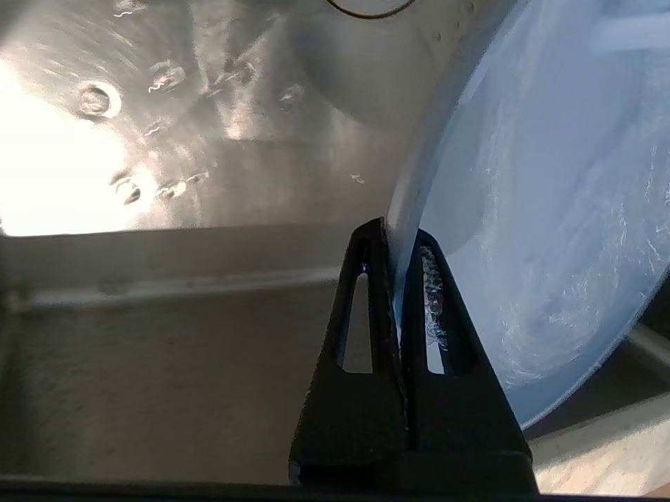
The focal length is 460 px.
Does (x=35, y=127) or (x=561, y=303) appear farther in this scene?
(x=35, y=127)

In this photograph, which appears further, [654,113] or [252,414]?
[252,414]

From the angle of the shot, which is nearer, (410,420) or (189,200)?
(410,420)

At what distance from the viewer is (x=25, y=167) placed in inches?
10.29

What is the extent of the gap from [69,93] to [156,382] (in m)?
0.17

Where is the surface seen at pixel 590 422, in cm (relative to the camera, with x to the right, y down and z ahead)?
(17.5, 11.7, 30.3)

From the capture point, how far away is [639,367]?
364 mm

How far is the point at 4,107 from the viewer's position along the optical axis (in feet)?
0.80

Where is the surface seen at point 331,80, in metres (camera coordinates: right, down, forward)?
(-0.003, -0.121, 0.322)

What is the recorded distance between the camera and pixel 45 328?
0.30 meters

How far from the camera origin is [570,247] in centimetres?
18.1

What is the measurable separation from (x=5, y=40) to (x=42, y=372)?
0.18 meters

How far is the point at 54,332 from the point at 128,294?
0.05 meters

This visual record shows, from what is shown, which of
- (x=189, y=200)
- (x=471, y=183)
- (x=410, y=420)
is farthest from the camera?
(x=189, y=200)

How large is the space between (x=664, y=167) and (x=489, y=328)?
0.10 m

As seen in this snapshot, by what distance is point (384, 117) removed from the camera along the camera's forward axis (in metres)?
0.36

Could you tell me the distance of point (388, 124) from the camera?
1.182 ft

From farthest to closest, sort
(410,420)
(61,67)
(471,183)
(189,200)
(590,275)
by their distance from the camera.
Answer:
(189,200), (61,67), (590,275), (471,183), (410,420)

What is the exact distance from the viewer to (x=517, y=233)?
0.17 m

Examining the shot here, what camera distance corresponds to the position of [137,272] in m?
0.32

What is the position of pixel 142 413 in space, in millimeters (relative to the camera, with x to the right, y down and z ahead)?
(-110, 92, 257)

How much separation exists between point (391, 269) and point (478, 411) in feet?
0.15
